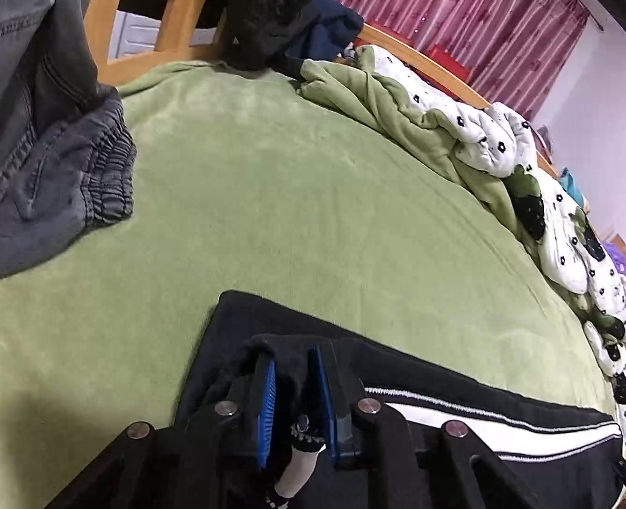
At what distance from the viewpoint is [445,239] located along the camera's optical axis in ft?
1.336

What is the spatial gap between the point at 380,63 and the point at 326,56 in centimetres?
15.5

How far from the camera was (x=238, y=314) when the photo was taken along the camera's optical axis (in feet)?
0.531

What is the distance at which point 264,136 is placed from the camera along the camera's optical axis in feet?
1.228

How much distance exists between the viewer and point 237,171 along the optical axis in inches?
11.48

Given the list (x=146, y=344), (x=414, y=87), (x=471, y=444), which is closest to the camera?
(x=471, y=444)

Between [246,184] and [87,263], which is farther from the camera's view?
[246,184]

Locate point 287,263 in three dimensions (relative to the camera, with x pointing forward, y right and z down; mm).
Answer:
(233, -21, 7)

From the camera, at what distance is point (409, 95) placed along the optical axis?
1.945 ft

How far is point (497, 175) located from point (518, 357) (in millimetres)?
502

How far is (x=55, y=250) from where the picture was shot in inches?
5.46

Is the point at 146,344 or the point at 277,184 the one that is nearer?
the point at 146,344

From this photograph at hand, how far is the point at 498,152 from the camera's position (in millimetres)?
568

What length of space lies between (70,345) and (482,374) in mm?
353

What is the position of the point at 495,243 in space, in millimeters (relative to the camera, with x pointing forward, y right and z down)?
(521, 388, -32)

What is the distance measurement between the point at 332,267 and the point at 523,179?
27.17 inches

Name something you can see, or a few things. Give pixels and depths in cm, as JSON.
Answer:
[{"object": "white drawstring", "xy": [298, 474], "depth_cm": 9.2}, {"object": "green blanket", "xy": [277, 198], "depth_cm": 28.7}]

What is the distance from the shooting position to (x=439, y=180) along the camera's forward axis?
1.953ft
